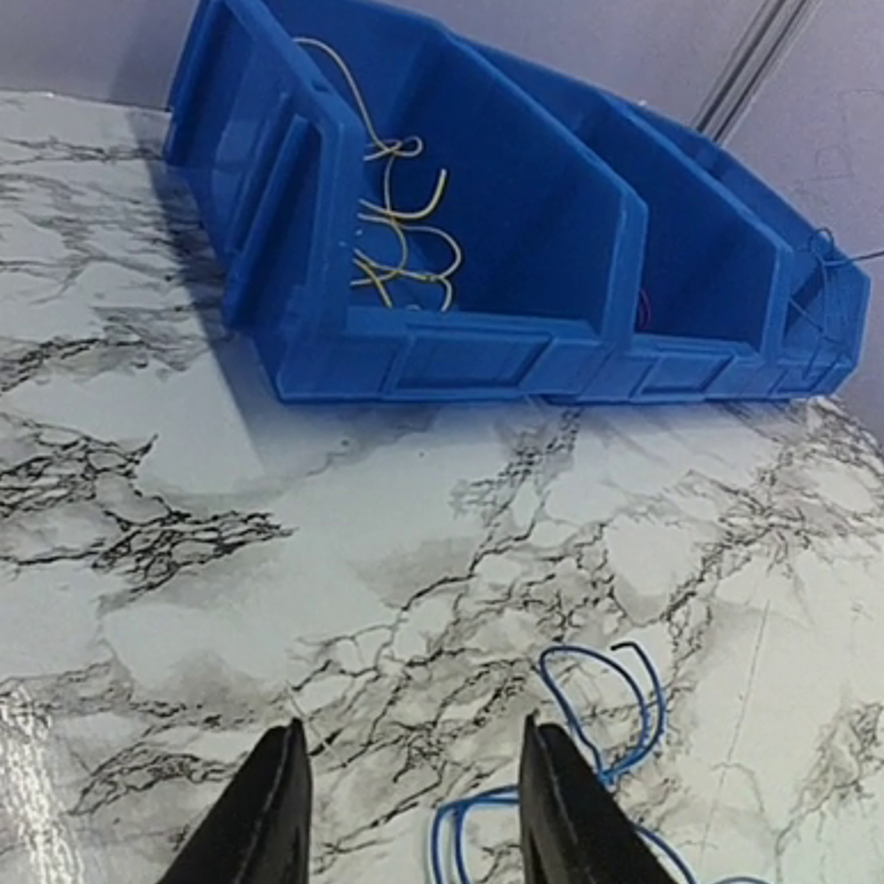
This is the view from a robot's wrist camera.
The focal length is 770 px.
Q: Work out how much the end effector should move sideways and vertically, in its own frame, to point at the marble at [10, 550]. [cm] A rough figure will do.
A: The gripper should go 12 centimeters left and 5 centimeters down.
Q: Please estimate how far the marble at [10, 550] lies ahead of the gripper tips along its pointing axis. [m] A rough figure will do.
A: Looks like 0.10 meters.
